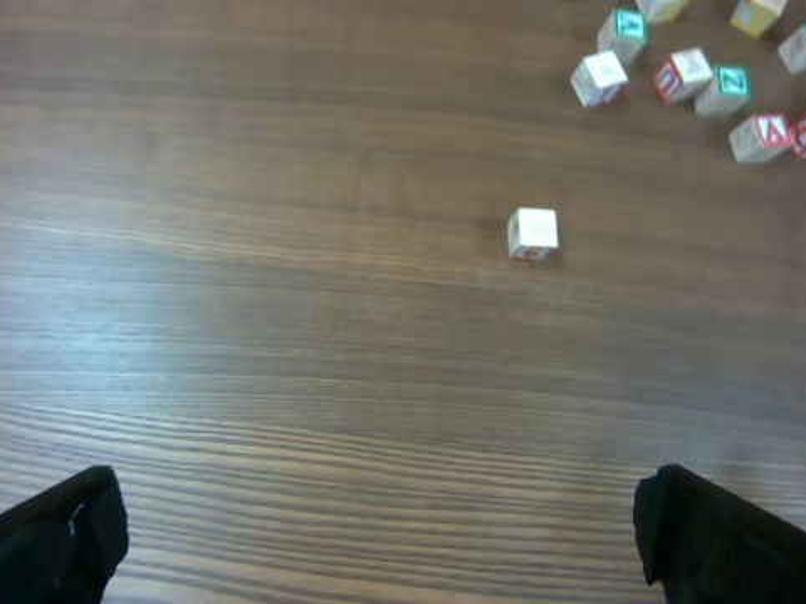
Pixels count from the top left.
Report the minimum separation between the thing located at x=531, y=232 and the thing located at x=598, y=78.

125 mm

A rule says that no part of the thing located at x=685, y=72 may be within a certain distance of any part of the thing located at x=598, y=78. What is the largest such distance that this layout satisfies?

48 mm

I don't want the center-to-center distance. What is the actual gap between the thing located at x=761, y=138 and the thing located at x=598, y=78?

110 mm

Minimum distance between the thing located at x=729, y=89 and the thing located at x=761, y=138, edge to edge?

14 mm

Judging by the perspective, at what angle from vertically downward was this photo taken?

16 deg

